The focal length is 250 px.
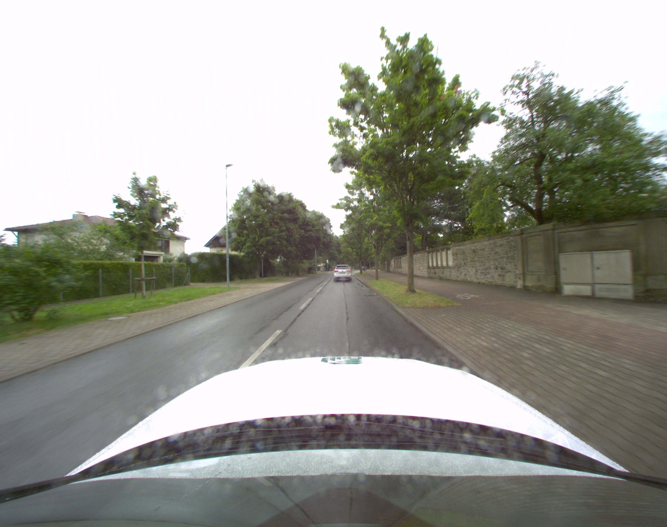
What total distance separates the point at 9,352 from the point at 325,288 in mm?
13630

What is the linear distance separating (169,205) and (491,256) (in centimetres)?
1643

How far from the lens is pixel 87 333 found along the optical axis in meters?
5.79

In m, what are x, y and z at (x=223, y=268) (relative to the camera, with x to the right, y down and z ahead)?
(-12.02, 0.62, 26.09)

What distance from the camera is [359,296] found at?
12760 millimetres

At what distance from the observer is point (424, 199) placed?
34.8ft

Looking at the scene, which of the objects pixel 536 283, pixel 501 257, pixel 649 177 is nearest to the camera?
pixel 649 177

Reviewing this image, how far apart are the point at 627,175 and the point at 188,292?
61.0ft

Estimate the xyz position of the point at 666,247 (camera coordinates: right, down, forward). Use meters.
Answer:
(9.37, -0.40, 7.12)

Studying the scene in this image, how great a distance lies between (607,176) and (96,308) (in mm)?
17695

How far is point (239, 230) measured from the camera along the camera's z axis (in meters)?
24.0

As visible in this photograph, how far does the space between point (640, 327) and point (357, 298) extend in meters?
8.41

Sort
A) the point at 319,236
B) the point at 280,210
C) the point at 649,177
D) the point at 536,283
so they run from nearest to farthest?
the point at 649,177 → the point at 536,283 → the point at 280,210 → the point at 319,236

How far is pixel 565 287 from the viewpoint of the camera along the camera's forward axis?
8.38 metres

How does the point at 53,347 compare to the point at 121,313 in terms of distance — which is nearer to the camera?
the point at 53,347

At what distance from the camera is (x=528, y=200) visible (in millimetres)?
10470

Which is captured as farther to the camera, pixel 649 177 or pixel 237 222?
pixel 237 222

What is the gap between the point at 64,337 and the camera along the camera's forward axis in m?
5.46

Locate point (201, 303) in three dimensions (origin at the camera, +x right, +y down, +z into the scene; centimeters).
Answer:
(-570, 172, 1042)

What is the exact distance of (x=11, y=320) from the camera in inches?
294

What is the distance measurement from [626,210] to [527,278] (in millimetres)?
3609

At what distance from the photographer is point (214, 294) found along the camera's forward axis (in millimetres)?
14106

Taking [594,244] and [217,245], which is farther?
[217,245]
